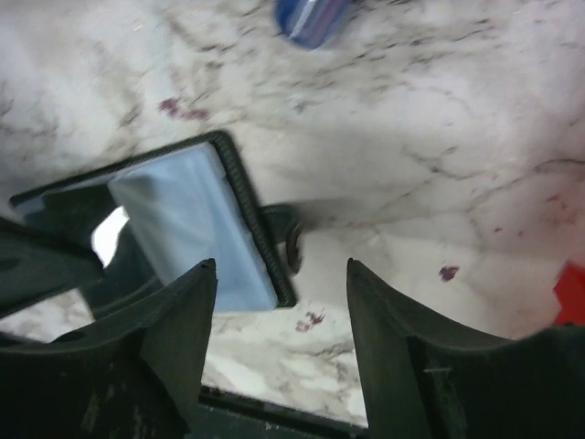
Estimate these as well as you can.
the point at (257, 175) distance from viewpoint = 6.7 in
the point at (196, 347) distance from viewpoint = 4.7 in
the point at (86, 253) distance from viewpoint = 7.7 in
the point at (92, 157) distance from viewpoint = 7.6 in
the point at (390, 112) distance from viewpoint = 5.6 in
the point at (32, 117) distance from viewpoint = 7.5 in
